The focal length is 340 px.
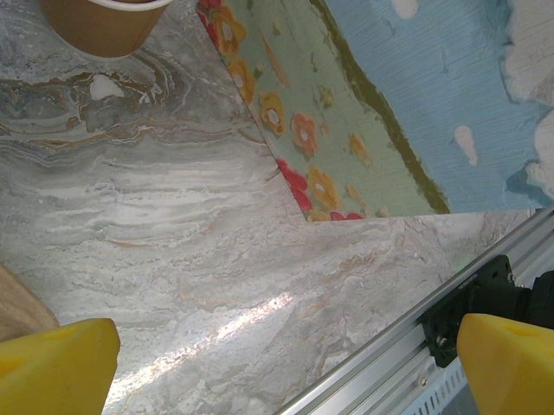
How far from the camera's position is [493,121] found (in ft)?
0.51

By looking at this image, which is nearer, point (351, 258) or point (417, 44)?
point (417, 44)

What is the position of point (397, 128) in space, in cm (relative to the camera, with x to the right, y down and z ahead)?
(6.7, -4.6, 19.6)

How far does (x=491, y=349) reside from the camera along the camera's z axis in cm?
8.0

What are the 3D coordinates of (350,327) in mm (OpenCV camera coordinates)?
(70, 121, 342)

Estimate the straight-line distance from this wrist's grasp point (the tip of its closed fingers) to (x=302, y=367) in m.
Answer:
0.24

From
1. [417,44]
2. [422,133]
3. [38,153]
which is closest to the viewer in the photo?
[417,44]

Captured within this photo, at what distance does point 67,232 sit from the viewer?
22.4 centimetres

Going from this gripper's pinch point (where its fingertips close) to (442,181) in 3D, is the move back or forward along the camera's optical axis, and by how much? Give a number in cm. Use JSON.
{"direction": "forward", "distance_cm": 10.0}

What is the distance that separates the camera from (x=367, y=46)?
183mm

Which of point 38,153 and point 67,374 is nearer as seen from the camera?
point 67,374

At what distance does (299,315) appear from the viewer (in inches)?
12.31

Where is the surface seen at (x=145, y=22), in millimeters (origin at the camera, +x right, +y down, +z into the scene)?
(-79, -108, 196)

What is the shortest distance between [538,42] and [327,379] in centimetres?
30.4

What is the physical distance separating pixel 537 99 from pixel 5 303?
0.862 ft

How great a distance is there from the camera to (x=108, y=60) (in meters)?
0.24

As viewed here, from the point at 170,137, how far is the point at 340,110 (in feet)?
0.43

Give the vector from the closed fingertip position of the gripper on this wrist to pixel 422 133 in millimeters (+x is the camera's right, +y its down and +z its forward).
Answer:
(77, -76, 93)

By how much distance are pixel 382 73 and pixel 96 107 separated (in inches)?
7.61

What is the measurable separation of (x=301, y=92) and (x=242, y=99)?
7.6 cm

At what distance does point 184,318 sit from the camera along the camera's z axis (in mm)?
259

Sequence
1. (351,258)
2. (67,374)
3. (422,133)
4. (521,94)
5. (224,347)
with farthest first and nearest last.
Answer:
(351,258), (224,347), (422,133), (521,94), (67,374)

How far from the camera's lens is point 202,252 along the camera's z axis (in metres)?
0.27

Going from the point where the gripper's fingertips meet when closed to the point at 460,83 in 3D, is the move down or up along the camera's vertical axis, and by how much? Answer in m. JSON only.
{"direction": "up", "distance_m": 0.093}

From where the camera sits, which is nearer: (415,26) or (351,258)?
(415,26)

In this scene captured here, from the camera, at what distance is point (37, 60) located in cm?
22.2

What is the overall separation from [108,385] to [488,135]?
0.594ft
